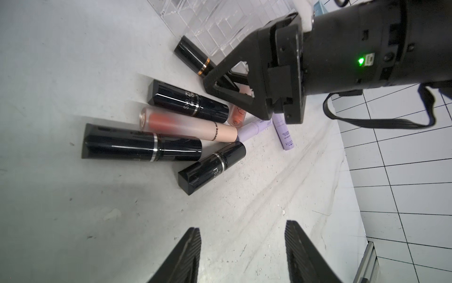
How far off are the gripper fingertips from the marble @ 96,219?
That's about 8.2 centimeters.
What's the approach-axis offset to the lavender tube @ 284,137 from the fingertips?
17.5 centimeters more.
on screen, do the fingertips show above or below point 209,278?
The fingertips appear above point 209,278 in the image.
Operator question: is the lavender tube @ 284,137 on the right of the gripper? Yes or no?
yes
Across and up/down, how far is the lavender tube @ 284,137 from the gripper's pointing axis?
Shift 8.4 centimeters right and 2.3 centimeters down.
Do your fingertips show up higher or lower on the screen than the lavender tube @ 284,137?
In the camera image, the fingertips appear lower than the lavender tube @ 284,137.
